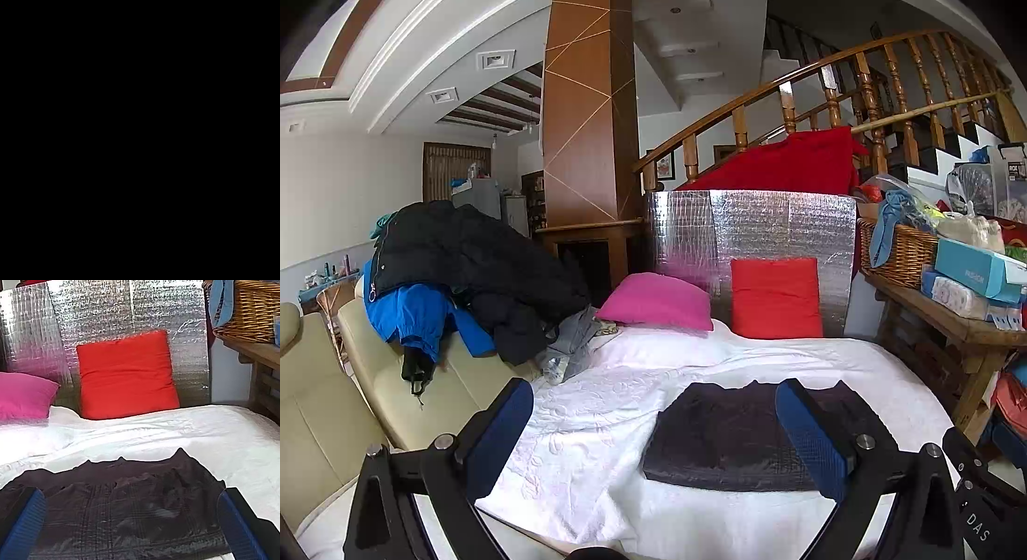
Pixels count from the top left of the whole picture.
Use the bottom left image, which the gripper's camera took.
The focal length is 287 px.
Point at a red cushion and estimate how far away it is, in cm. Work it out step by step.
Location: (128, 375)
Endpoints: (80, 384), (172, 368)
Size in the image = sqrt((172 - 80)^2 + (384 - 368)^2) = 93 px
True size ≈ 38.0 cm
Distance = focal length * true size / size in the image = 287 * 38.0 / 93 = 117.3 cm
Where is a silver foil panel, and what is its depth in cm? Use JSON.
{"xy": [100, 307], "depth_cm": 118.4}
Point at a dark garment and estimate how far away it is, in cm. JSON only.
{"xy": [119, 515], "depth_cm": 45.9}
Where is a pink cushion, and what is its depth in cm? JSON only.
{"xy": [2, 398], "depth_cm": 87.6}
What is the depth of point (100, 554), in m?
0.401
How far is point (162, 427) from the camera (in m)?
0.903
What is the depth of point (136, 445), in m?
0.813
